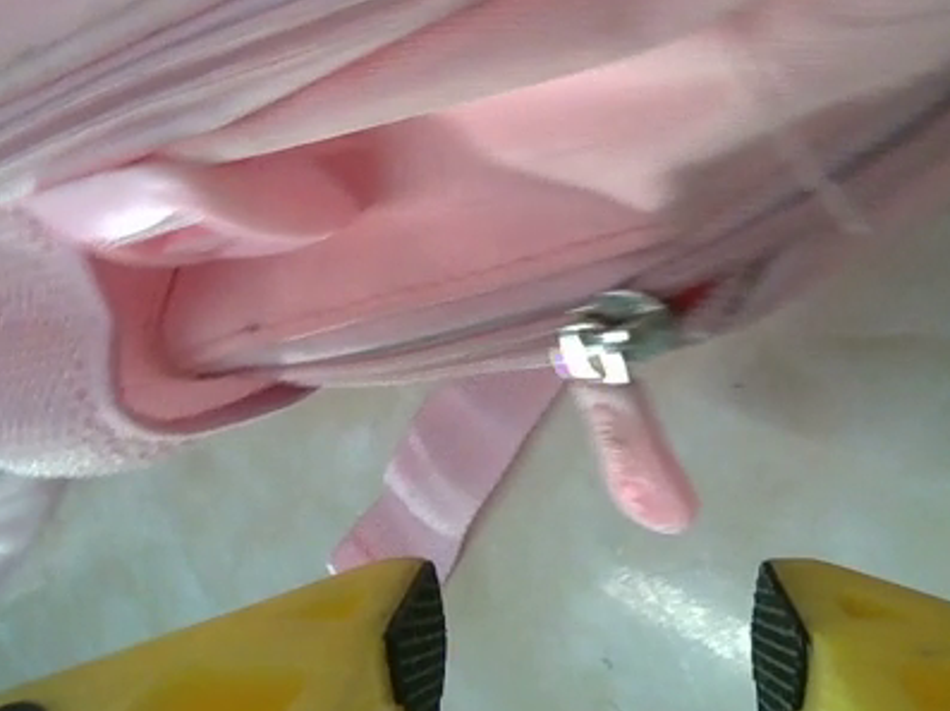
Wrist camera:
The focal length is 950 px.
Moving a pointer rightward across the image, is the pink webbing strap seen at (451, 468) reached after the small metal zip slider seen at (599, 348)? no
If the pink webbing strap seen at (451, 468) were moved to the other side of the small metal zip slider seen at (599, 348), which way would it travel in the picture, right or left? right
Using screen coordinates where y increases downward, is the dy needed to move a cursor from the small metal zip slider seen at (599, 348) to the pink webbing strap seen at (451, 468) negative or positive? positive
